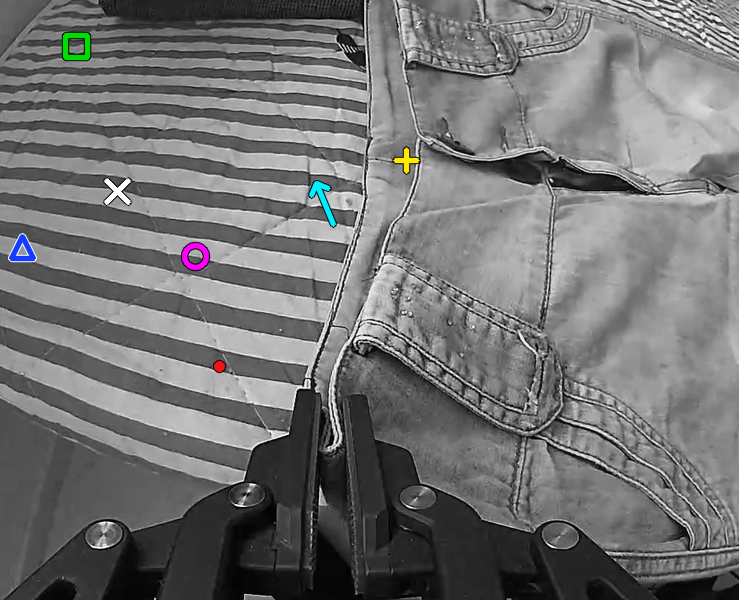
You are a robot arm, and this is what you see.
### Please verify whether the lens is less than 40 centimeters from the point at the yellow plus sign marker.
Yes

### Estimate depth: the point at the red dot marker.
About 21.5 centimeters from the camera.

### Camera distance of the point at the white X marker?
25.5 centimeters from the camera.

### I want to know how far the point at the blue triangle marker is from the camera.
23.4 centimeters.

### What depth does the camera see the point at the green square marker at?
About 32.4 centimeters from the camera.

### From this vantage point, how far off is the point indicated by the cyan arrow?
Estimated at 26.0 centimeters.

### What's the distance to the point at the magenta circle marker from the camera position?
23.9 centimeters.

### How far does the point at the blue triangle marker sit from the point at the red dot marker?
My estimate is 16.2 centimeters.

